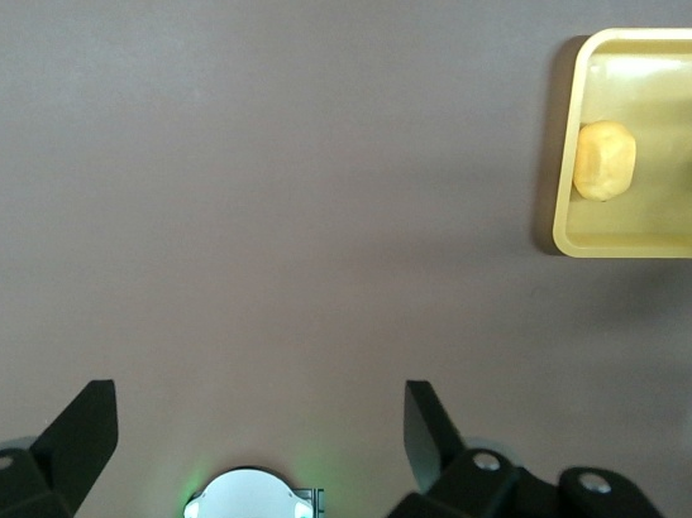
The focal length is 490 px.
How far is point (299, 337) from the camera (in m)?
0.656
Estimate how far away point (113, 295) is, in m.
0.650
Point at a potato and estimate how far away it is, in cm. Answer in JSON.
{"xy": [607, 145], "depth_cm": 55.6}
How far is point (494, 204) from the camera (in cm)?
60.8
